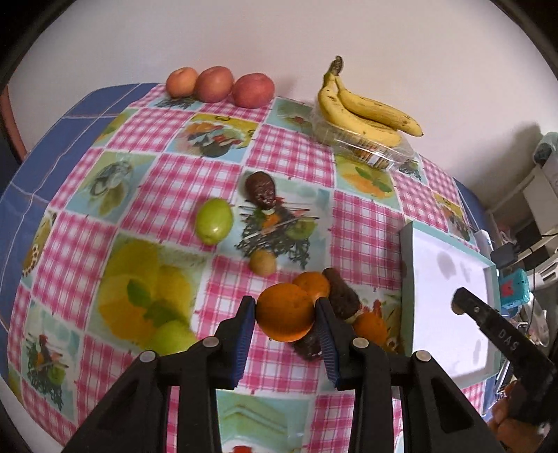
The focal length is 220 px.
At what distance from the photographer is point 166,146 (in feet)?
0.833

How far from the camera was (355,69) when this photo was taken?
0.301 metres

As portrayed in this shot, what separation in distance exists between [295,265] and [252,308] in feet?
0.386

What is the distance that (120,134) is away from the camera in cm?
24.7

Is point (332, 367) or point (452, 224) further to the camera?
point (452, 224)

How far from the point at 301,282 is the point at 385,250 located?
0.461 feet

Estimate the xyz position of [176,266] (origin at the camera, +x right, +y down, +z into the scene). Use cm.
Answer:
(-10.5, 2.2, 19.4)

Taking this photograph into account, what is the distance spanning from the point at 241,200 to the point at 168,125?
19.9cm

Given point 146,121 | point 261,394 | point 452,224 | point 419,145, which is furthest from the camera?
point 419,145

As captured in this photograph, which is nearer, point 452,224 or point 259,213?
point 259,213

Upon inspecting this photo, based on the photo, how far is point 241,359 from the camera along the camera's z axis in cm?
7.5

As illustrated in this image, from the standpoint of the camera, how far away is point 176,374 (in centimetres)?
6.0

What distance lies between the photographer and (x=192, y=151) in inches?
10.16

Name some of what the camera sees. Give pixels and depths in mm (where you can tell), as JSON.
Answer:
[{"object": "tray", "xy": [450, 279], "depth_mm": 265}, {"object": "small kiwi-like fruit", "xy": [262, 262], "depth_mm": 197}, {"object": "dark wrinkled fruit", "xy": [260, 188], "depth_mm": 225}, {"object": "dark brown fruit", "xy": [344, 296], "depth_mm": 192}, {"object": "clear plastic box", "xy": [370, 146]}, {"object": "counter", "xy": [289, 153], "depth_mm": 292}]

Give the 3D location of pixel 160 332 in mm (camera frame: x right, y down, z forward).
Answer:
(-95, 69, 138)

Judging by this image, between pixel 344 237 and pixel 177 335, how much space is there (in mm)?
210

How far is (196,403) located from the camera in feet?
0.147

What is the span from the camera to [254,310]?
118 mm
